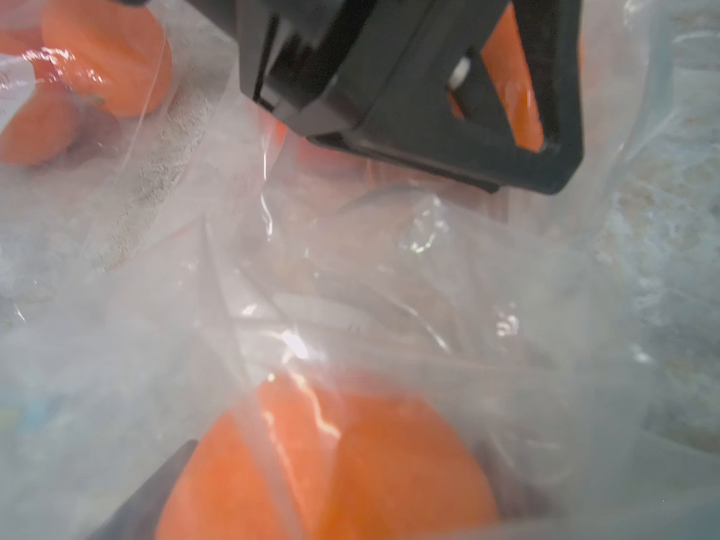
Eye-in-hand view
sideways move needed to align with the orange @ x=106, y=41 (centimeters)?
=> left by 15.1
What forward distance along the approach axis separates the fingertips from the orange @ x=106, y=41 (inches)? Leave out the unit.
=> 7.1
